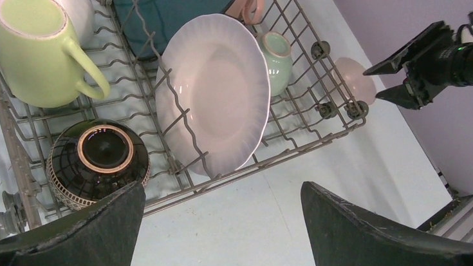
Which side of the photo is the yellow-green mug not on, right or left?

Right.

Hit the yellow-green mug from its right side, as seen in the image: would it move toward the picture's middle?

No.

